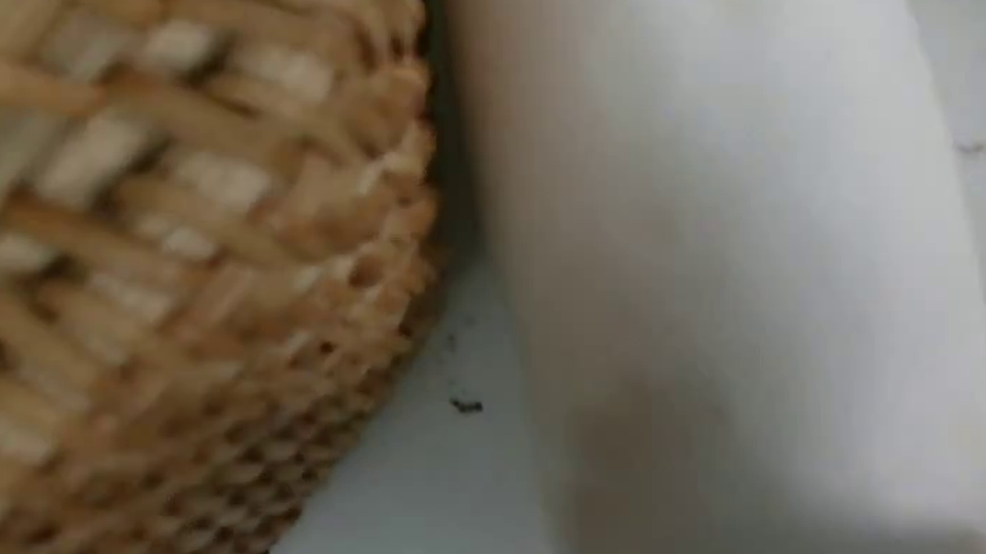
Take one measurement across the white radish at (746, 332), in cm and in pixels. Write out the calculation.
Physical size ≈ 4.6 cm
Opposite edges: (528, 375), (984, 286)
Size in pixels = sqrt((984 - 528)^2 + (375 - 286)^2) = 465 px
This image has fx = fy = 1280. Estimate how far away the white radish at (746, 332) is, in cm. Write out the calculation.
Distance from the camera = focal length * physical size / size in pixels = 1280 * 4.6 / 465 = 12.7 cm
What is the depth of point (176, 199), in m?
0.074
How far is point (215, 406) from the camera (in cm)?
9.9
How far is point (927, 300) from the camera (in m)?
0.124
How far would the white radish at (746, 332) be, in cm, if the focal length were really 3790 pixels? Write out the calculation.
Distance from the camera = focal length * physical size / size in pixels = 3790 * 4.6 / 465 = 37.5 cm
